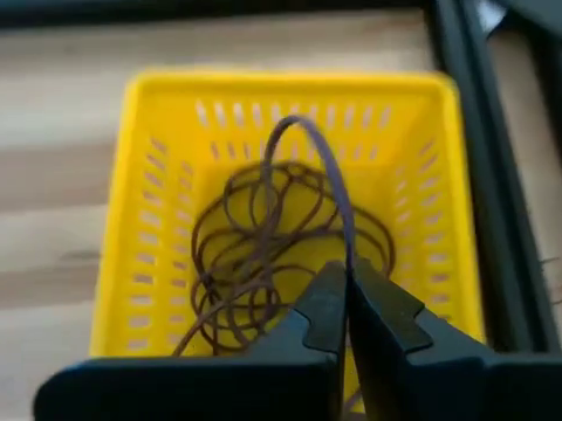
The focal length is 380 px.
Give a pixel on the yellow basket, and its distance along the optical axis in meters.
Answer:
[155,96], 0.139 meters

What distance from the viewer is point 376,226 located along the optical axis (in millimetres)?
171

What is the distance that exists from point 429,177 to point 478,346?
0.092m

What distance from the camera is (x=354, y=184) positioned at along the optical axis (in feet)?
0.583

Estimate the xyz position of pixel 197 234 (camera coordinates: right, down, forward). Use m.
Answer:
(-0.037, 0.011, 0.174)

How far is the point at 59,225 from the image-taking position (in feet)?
0.606

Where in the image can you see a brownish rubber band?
(334, 177)

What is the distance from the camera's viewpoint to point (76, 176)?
190mm

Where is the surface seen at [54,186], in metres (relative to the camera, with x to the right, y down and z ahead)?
(-0.107, -0.011, 0.190)

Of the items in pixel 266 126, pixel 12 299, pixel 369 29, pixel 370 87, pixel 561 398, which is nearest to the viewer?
pixel 561 398

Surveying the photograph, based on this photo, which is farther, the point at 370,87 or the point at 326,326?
the point at 370,87

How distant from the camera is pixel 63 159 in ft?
0.632

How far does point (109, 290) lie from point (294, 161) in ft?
0.312

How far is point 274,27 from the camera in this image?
20.5 cm

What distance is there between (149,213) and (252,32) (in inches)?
4.76

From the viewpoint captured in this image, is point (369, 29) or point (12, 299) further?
point (369, 29)

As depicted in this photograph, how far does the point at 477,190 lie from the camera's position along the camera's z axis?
161 mm

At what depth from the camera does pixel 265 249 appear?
172 millimetres

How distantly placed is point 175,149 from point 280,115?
45 millimetres
